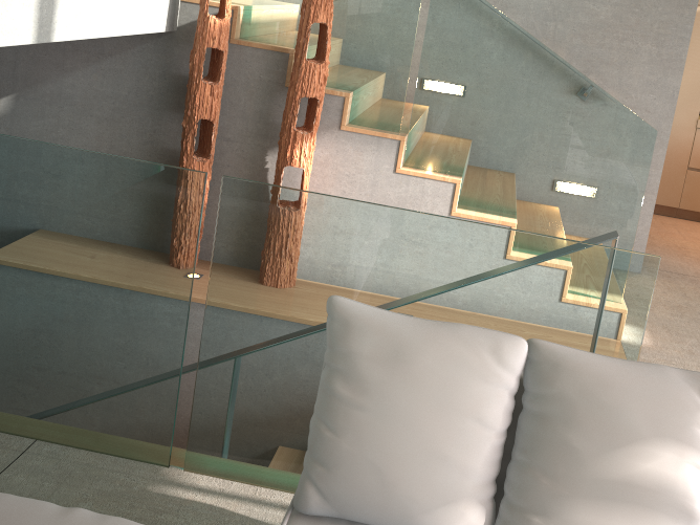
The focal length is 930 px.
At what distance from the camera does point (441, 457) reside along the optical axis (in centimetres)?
215

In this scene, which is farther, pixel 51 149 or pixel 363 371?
pixel 51 149

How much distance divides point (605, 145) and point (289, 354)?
2447 mm

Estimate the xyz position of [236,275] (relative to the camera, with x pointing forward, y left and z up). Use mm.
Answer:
(2913, 349, -35)

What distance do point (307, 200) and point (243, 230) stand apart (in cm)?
22

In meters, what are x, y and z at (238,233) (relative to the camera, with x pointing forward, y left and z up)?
(2.87, 0.34, 0.09)

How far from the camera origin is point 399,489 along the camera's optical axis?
7.11 ft

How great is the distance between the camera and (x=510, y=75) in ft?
15.3

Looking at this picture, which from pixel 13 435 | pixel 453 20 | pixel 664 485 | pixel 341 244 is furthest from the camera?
pixel 453 20

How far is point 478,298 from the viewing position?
9.20 ft

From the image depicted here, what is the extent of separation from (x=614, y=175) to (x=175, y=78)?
236cm

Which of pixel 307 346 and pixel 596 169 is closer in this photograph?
pixel 307 346

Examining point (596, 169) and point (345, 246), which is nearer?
point (345, 246)

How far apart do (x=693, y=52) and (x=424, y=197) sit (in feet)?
13.2

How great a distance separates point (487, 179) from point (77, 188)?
8.12 ft

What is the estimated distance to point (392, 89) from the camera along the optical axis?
15.7 feet

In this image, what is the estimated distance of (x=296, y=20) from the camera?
188 inches

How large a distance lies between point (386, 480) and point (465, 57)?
2983mm

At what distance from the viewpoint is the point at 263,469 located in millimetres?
3078

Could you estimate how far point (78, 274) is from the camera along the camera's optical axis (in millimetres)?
3001

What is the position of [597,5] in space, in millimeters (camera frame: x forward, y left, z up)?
(5724, -1592, 1641)

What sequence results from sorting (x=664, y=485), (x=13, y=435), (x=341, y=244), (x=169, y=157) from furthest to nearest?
1. (x=169, y=157)
2. (x=13, y=435)
3. (x=341, y=244)
4. (x=664, y=485)

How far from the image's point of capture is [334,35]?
15.6ft
